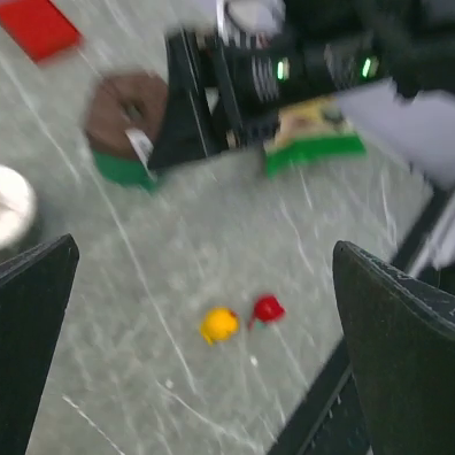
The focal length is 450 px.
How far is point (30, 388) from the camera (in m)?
0.117
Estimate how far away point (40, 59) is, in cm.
68.4
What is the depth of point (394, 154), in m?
0.778
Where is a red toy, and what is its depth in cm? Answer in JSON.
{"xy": [27, 14], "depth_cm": 70.2}
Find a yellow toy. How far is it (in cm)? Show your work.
Position in the image: (220, 324)
Edge pixels: (209, 311), (229, 338)
Apparent size = √((229 - 209)² + (338 - 311)²) = 34 px
True size ≈ 3.8 cm
Distance = focal length × true size / apparent size = 450 × 3.8 / 34 = 50.3 cm
